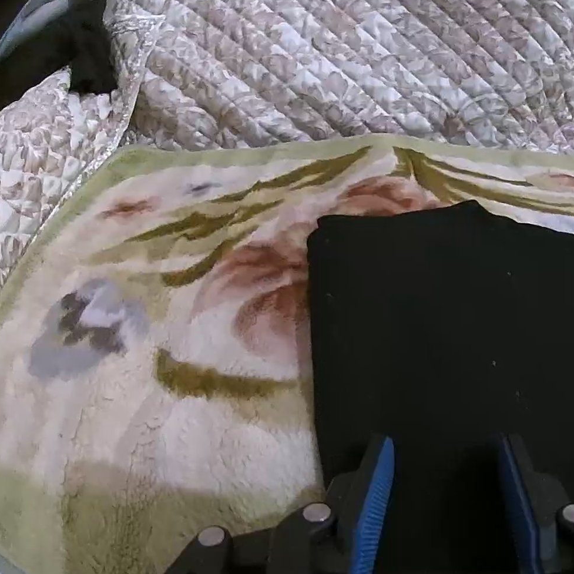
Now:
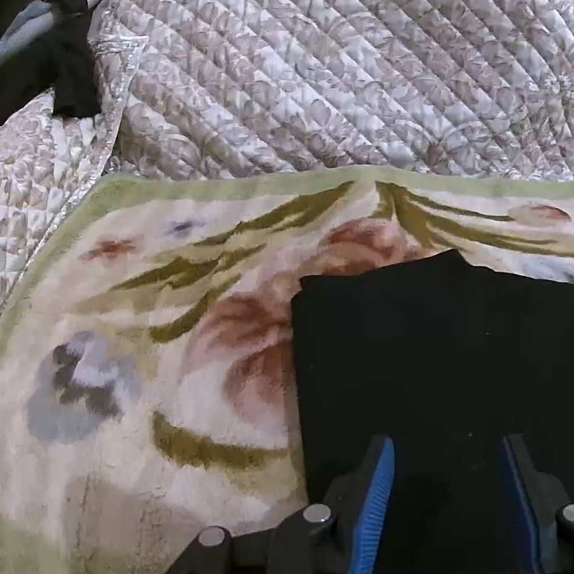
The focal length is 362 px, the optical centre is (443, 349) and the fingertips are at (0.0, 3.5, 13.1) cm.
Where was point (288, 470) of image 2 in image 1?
[296, 401]
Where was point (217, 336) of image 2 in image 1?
[230, 280]
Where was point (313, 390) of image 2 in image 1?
[327, 341]
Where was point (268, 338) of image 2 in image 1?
[282, 279]
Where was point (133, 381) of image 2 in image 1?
[140, 321]
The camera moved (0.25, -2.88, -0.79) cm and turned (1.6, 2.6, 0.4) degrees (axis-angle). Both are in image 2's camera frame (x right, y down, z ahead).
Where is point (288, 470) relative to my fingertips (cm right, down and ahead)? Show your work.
Match in image 1: (296, 401)
Lens distortion: too large to triangulate
Depth by eye ≈ 14.3 cm
Right of the camera ≈ -6.9 cm
Down from the camera ≈ 5.4 cm
Offset = (right, down, depth) − fingertips = (-6.9, 5.4, 14.3) − (0.0, 3.5, 13.1) = (-6.9, 1.9, 1.2) cm
Between the fingers? no
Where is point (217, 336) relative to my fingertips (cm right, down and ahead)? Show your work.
Match in image 1: (230, 280)
Lens distortion: too large to triangulate
Depth by eye ≈ 19.5 cm
Right of the camera ≈ -14.2 cm
Down from the camera ≈ -0.8 cm
Offset = (right, down, depth) − fingertips = (-14.2, -0.8, 19.5) − (0.0, 3.5, 13.1) = (-14.2, -4.3, 6.4) cm
Between the fingers? no
